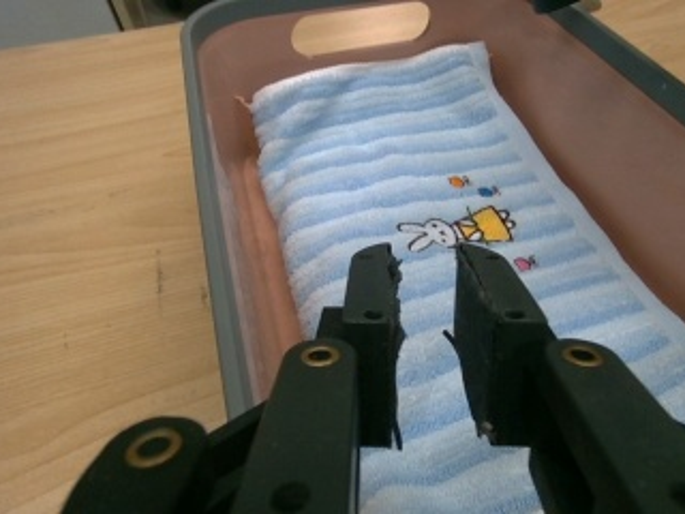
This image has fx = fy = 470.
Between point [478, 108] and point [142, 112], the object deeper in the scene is point [142, 112].
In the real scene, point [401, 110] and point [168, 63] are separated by 21.0 cm, point to point.
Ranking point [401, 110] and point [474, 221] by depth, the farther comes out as point [401, 110].
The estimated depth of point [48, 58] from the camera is 38.8 cm.
